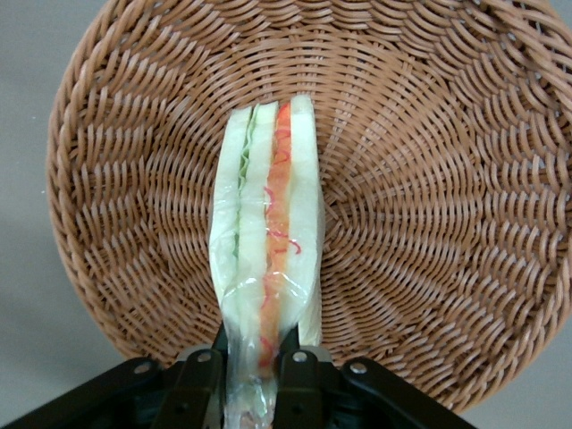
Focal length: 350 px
the sandwich @ 267,268 camera range	14.1 cm
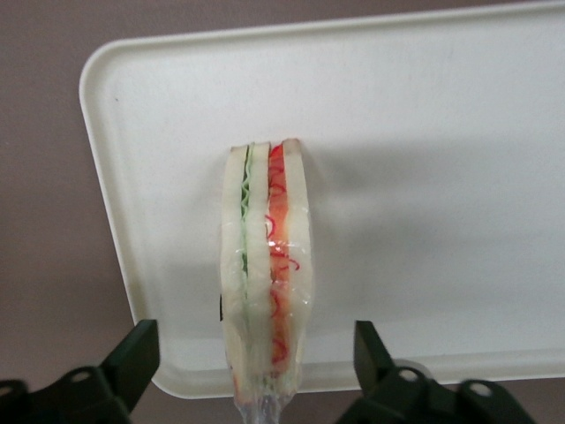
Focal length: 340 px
the sandwich @ 265,265 camera range	16.0 cm
